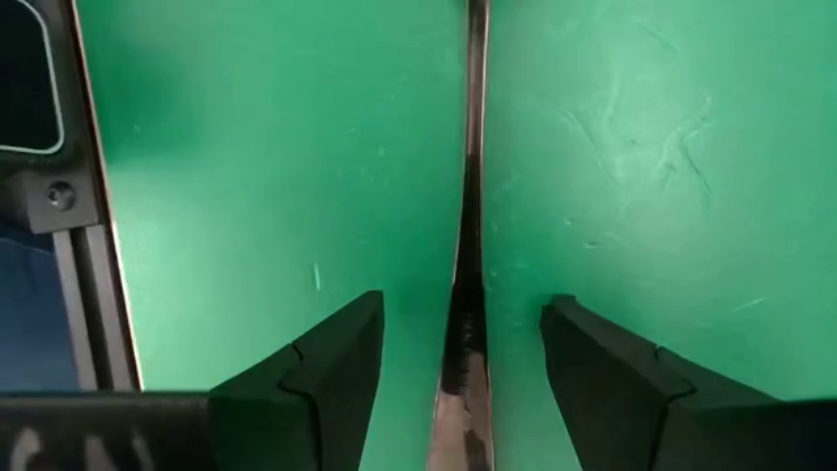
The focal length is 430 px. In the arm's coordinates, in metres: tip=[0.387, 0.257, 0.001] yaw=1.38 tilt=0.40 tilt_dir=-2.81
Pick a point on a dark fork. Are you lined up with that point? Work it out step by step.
Dark fork: pixel (466, 262)
Going straight down, the gripper lands at: (465, 309)
Offset right in the picture ≈ 0.001 m
Offset up in the picture ≈ 0.012 m
Picture right, in the arm's axes = (cos(yaw), sin(yaw)) = (cos(1.38), sin(1.38)) = (0.190, 0.982)
Picture up, in the arm's axes = (-sin(yaw), cos(yaw)) = (-0.982, 0.190)
Move = offset right × picture right + offset up × picture up = 0.001 × (0.190, 0.982) + 0.012 × (-0.982, 0.190) = (-0.012, 0.003) m
Goal = tip + move = (0.387, 0.257) + (-0.012, 0.003) = (0.375, 0.260) m
Length of the move = √((-0.012)² + 0.003²) = 0.012 m
Lined up (within 0.02 m)? 0.012 < 0.02, so yes
